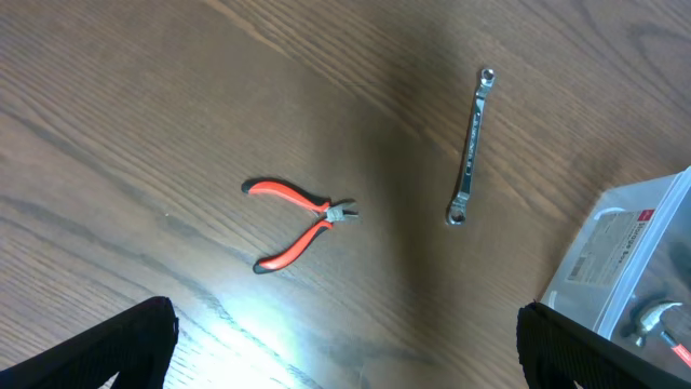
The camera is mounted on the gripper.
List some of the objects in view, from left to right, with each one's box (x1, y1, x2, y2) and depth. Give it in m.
1. red pliers: [242, 178, 358, 274]; 0.330 m
2. silver wrench: [447, 68, 496, 226]; 0.351 m
3. clear plastic box: [541, 167, 691, 381]; 0.270 m
4. metal tool with red handle: [635, 300, 691, 367]; 0.350 m

